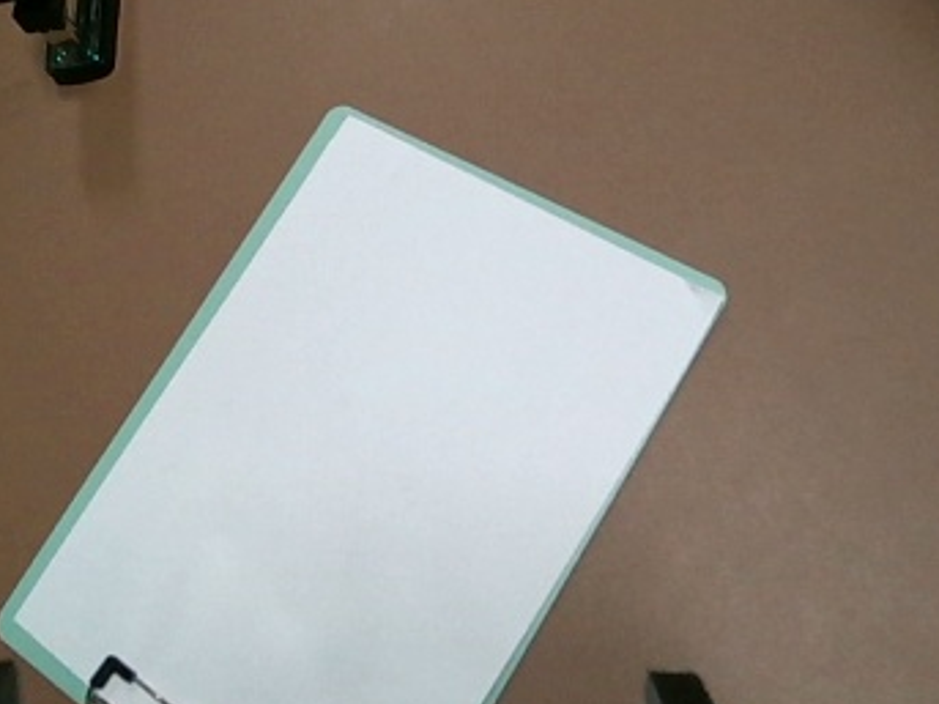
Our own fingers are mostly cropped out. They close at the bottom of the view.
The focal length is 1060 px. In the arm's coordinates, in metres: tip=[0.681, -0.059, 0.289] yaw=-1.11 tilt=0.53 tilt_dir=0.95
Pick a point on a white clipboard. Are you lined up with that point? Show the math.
White clipboard: at (381, 513)
Spot straight below the gripper: (573, 685)
Error right in the picture ≈ -0.079 m
Error up in the picture ≈ 0.074 m
Picture right, in the arm's axes = (cos(yaw), sin(yaw)) = (cos(-1.11), sin(-1.11)) = (0.445, -0.896)
Picture up, in the arm's axes = (-sin(yaw), cos(yaw)) = (0.896, 0.445)
Move = error right × picture right + error up × picture up = -0.079 × (0.445, -0.896) + 0.074 × (0.896, 0.445) = (0.031, 0.104) m
Goal = tip + move = (0.681, -0.059) + (0.031, 0.104) = (0.712, 0.045) m
Length of the move = √(0.031² + 0.104²) = 0.109 m
Lined up (within 0.02 m)? 0.109 ≥ 0.02, so no
